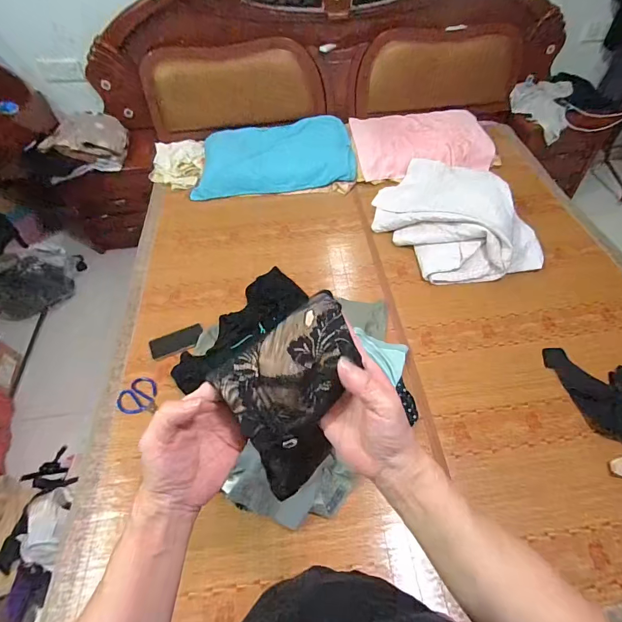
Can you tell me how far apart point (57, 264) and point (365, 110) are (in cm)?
163.0

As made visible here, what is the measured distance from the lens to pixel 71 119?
5.360ft

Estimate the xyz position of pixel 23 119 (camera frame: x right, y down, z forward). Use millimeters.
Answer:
(-1261, -845, 1686)

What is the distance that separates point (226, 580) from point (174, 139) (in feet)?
5.996

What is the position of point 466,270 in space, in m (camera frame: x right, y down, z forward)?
(0.534, -0.140, 1.255)

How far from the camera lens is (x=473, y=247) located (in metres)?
1.238

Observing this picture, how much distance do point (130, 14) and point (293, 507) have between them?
196.5 cm

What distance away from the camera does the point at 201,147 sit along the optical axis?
1.731m

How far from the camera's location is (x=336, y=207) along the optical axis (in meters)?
1.530

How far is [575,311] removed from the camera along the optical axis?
1122 mm

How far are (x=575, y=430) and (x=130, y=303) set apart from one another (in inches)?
54.98

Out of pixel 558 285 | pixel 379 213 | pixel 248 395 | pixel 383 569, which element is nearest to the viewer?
pixel 248 395

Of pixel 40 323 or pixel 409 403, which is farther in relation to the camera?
pixel 40 323

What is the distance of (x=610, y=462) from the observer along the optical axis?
0.892 m

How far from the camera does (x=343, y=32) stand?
5.177 ft

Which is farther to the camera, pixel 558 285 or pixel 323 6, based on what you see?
pixel 323 6

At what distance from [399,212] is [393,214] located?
0.025m

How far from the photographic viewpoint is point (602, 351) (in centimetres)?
107.0

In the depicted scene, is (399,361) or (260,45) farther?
(260,45)

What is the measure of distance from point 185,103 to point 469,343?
165.8 centimetres

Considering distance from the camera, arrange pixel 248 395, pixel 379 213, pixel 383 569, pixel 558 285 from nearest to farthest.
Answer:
pixel 248 395, pixel 383 569, pixel 558 285, pixel 379 213

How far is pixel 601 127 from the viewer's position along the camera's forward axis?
1567mm

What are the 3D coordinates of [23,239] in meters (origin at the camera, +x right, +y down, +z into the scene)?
(-1.326, -0.333, 1.792)
